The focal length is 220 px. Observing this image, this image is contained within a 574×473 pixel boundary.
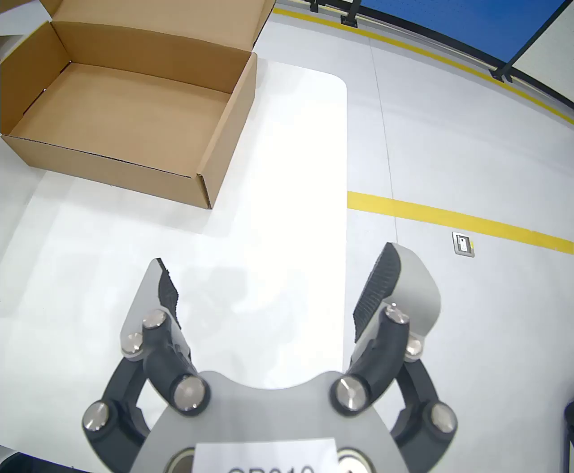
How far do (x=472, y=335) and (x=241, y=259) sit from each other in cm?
106.2

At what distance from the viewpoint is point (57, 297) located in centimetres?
21.0

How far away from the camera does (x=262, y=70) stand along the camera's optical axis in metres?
0.360

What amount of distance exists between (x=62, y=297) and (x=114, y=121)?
0.772 ft

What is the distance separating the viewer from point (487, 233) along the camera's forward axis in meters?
0.995

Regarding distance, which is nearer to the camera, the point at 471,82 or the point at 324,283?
the point at 324,283

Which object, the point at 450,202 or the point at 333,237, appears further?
the point at 450,202

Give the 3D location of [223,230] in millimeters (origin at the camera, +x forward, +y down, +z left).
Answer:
(256, -3, 67)

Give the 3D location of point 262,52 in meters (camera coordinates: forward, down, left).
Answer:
(1.264, -1.114, 0.110)

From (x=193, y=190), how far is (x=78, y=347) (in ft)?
0.615

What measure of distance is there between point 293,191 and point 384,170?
967mm

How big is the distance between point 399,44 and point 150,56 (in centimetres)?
206.3

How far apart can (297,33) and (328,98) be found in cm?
155.0

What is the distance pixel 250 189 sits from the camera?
27.8 cm

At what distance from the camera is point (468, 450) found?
2.213 feet

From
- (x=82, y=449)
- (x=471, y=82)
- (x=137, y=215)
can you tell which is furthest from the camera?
(x=471, y=82)

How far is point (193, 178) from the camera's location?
0.210 m

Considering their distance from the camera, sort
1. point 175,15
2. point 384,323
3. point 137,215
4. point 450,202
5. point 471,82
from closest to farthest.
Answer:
1. point 384,323
2. point 137,215
3. point 175,15
4. point 450,202
5. point 471,82

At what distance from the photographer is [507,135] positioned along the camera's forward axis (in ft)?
4.336

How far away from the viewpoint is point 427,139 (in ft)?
3.867

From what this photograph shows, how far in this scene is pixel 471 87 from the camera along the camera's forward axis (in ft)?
4.865

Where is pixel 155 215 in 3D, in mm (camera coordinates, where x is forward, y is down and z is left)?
(254, -22, 149)
